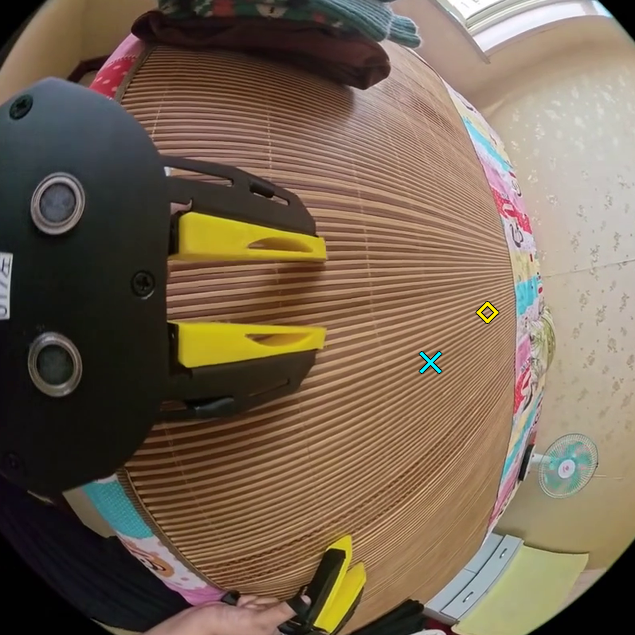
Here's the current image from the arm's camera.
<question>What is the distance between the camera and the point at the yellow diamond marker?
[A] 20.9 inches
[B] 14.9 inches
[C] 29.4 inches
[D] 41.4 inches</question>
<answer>[B]</answer>
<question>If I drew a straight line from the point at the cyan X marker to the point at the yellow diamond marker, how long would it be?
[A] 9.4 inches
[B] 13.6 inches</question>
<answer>[A]</answer>
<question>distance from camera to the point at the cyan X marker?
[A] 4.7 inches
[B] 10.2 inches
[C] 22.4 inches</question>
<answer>[B]</answer>
